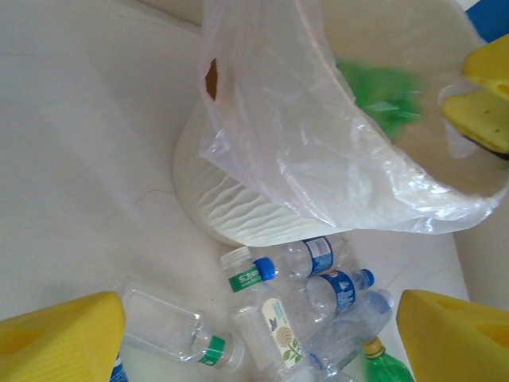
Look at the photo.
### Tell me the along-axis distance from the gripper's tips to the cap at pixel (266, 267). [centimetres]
25.6 cm

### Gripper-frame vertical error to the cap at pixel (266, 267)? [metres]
down 0.195 m

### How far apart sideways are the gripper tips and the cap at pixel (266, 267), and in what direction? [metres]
right 0.011 m

